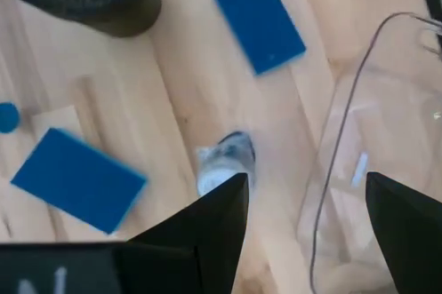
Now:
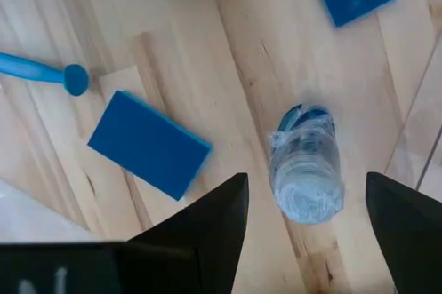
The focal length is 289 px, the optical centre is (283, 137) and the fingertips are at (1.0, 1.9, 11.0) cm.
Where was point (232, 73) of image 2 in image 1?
[168, 112]
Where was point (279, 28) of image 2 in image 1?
[210, 75]
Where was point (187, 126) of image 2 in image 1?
[122, 160]
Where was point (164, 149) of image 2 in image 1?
[98, 183]
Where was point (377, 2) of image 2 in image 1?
[287, 56]
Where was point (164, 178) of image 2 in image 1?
[96, 213]
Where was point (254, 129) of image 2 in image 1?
[189, 163]
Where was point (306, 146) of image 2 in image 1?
[227, 153]
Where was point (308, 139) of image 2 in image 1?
[228, 149]
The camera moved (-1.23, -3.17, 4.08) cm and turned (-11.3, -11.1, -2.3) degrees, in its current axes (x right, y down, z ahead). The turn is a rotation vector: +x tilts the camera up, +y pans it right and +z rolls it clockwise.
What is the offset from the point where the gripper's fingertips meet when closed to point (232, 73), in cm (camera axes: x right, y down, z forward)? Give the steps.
Match in image 1: (168, 112)
Lens distortion: small
Without the rotation = (168, 112) rotated by (11.3, 11.1, 2.3) degrees = (228, 52)
Shift in y = 52 - 73 = -21 px
Pixels from centre = 52 - 137 = -85 px
Depth = (focal length * move down - pixels from centre * move ahead) / shift = (289 * (-3.17) - (-85) * 4.08) / (-21) = (-916.13 - (-346.8)) / (-21) = -569.33 / (-21) = 27.1 cm
Right of the camera = (x - centre x) * depth / focal length = (232 - 283) * 27.1 / 289 = -4.8 cm
Down from the camera = (y - centre y) * depth / focal length = (73 - 137) * 27.1 / 289 = -6.0 cm
Offset = (right, down, depth) - fingertips = (-4.8, -6.0, 27.1) - (1.0, 1.9, 11.0) = (-5.8, -7.9, 16.1) cm
Is that point where the fingertips would close? no
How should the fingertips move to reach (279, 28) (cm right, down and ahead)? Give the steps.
Match in image 1: (210, 75)
Lens distortion: small
Without the rotation = (210, 75) rotated by (11.3, 11.1, 2.3) degrees = (269, 13)
Shift in y = 13 - 28 = -15 px
Pixels from centre = 13 - 137 = -124 px
Depth = (focal length * move down - pixels from centre * move ahead) / shift = (289 * (-3.17) - (-124) * 4.08) / (-15) = (-916.13 - (-505.92)) / (-15) = -410.21 / (-15) = 27.3 cm
Right of the camera = (x - centre x) * depth / focal length = (279 - 283) * 27.3 / 289 = -0.4 cm
Down from the camera = (y - centre y) * depth / focal length = (28 - 137) * 27.3 / 289 = -10.3 cm
Offset = (right, down, depth) - fingertips = (-0.4, -10.3, 27.3) - (1.0, 1.9, 11.0) = (-1.4, -12.2, 16.3) cm
Is that point where the fingertips would close? no
